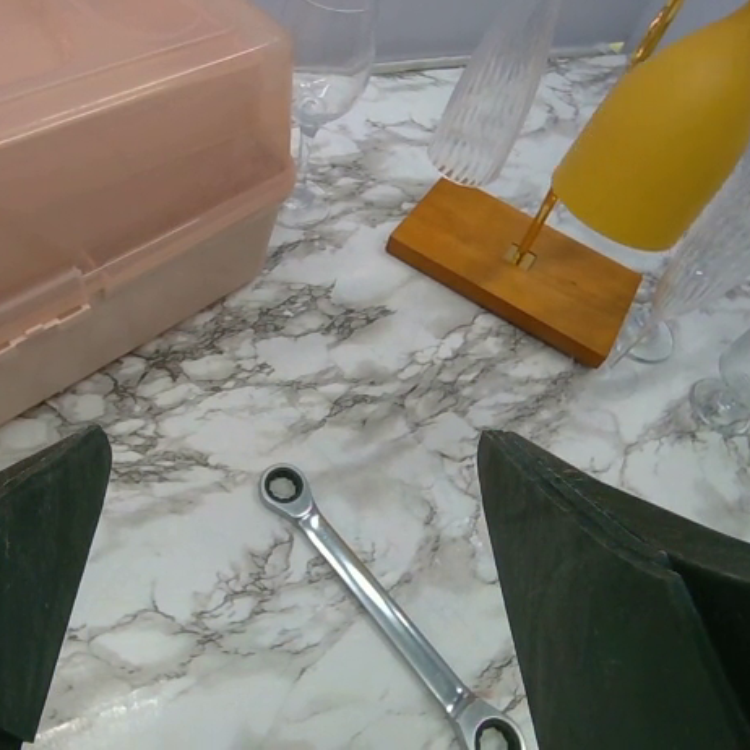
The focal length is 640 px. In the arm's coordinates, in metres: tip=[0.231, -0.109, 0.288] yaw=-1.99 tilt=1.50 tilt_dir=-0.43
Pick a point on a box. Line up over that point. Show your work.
Box: at (47, 166)
Where the gripper would land: (228, 670)
Offset right in the picture ≈ -0.115 m
Offset up in the picture ≈ 0.187 m
Picture right, in the arm's axes = (cos(yaw), sin(yaw)) = (cos(-1.99), sin(-1.99)) = (-0.407, -0.913)
Picture up, in the arm's axes = (-sin(yaw), cos(yaw)) = (0.913, -0.407)
Move = offset right × picture right + offset up × picture up = -0.115 × (-0.407, -0.913) + 0.187 × (0.913, -0.407) = (0.218, 0.029) m
New position = tip + move = (0.231, -0.109) + (0.218, 0.029) = (0.449, -0.080) m
Distance to move = √(0.218² + 0.029²) = 0.220 m
Lined up already (within 0.02 m)? 0.220 ≥ 0.02, so no
